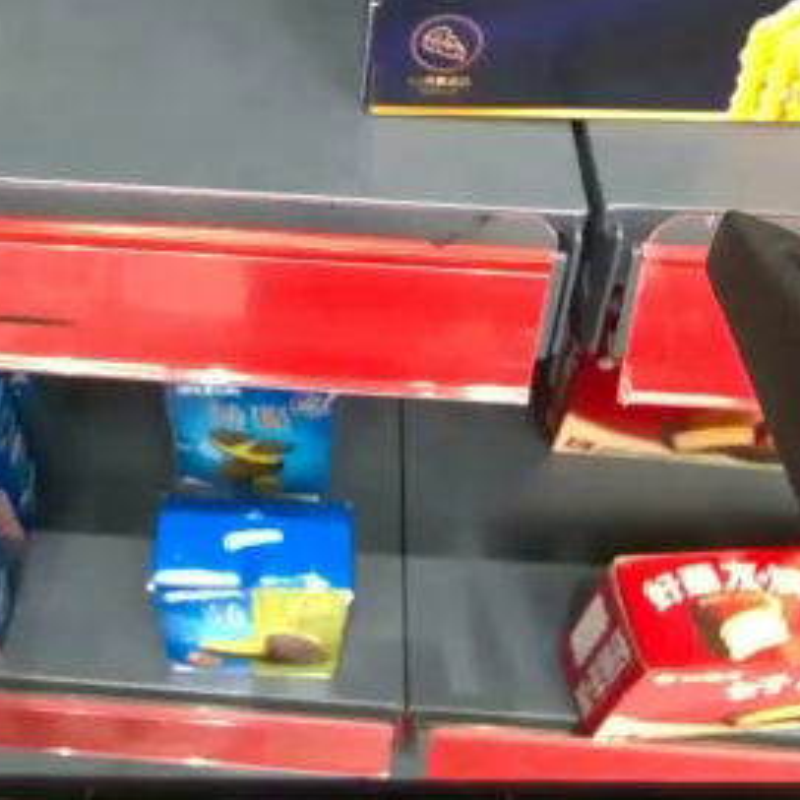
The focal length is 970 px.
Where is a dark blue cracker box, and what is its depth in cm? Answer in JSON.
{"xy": [255, 559], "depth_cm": 47.4}
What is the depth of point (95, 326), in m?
0.246
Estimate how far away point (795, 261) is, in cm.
11.0
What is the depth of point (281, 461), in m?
0.590
